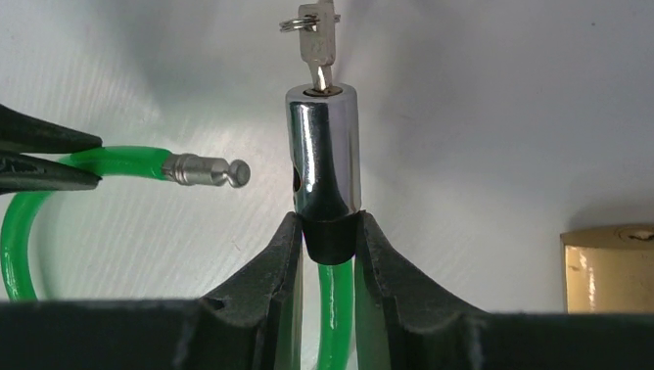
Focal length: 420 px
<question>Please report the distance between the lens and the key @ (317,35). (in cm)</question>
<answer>Maybe 11.8 cm.</answer>
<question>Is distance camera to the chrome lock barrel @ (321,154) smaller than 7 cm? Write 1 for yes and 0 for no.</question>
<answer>0</answer>
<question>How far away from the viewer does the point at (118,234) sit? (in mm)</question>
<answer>Depth: 229 mm.</answer>
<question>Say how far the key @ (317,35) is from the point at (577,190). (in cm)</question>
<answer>My estimate is 10.9 cm.</answer>
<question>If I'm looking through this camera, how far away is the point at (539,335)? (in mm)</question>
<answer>33 mm.</answer>
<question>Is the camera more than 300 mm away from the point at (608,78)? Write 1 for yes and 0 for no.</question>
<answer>0</answer>
